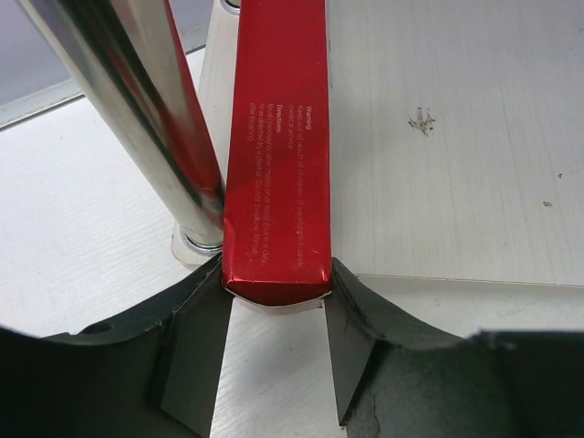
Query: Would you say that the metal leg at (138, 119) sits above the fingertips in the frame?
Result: Yes.
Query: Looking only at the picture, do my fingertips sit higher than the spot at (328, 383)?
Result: Yes.
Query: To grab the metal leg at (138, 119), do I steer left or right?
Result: Left.
